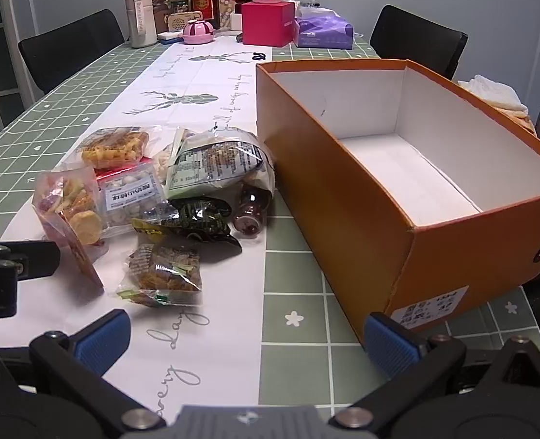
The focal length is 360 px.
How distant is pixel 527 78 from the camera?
3.765 ft

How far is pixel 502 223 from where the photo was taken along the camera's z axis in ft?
0.637

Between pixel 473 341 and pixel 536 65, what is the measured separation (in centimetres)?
146.9

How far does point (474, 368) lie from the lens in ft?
0.260

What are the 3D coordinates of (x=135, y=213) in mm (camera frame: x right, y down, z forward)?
(-123, -6, 318)

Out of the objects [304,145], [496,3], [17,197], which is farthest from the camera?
[496,3]

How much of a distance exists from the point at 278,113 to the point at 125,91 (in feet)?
1.487

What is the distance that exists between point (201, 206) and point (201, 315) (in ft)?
0.323

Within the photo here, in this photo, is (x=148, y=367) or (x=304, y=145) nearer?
(x=148, y=367)

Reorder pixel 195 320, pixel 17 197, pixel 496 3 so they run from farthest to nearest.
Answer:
pixel 496 3 → pixel 17 197 → pixel 195 320

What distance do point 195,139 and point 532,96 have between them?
153.7 centimetres

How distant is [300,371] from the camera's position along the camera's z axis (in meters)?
0.233

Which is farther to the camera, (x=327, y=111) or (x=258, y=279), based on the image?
(x=327, y=111)

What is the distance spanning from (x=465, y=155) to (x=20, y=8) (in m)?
1.613

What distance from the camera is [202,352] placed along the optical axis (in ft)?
0.794

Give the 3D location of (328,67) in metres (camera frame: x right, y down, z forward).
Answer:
(0.072, -0.183, 0.407)

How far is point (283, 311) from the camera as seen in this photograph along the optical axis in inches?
10.72

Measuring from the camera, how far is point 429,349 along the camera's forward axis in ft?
0.286

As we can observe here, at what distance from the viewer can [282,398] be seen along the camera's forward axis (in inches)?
8.56

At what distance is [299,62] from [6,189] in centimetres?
41.7

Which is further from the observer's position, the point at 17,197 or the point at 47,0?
the point at 47,0

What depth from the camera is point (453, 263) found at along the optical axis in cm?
20.2

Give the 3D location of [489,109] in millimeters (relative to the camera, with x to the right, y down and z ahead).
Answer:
(231, -116, 319)
